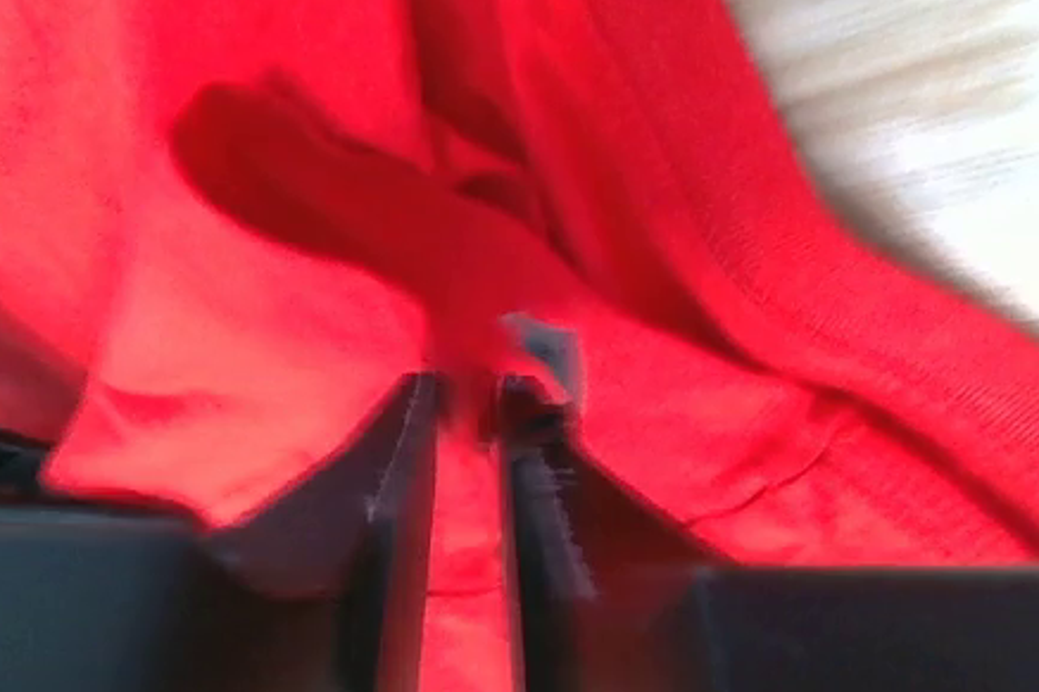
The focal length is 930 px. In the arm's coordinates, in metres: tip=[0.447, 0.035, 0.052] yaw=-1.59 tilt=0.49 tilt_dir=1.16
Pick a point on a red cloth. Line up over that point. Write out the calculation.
Red cloth: pixel (353, 65)
Going straight down, the gripper lands at: (473, 379)
Gap right in the picture ≈ -0.031 m
Gap up in the picture ≈ 0.040 m
Picture right, in the arm's axes = (cos(yaw), sin(yaw)) = (cos(-1.59), sin(-1.59)) = (-0.019, -1.000)
Picture up, in the arm's axes = (-sin(yaw), cos(yaw)) = (1.000, -0.019)
Move = gap right * picture right + gap up * picture up = -0.031 * (-0.019, -1.000) + 0.040 * (1.000, -0.019) = (0.041, 0.030) m
Target = tip + move = (0.447, 0.035) + (0.041, 0.030) = (0.488, 0.065) m
Length of the move = sqrt(0.041^2 + 0.030^2) = 0.051 m
Lined up before the move (within 0.02 m)? 0.051 >= 0.02, so no
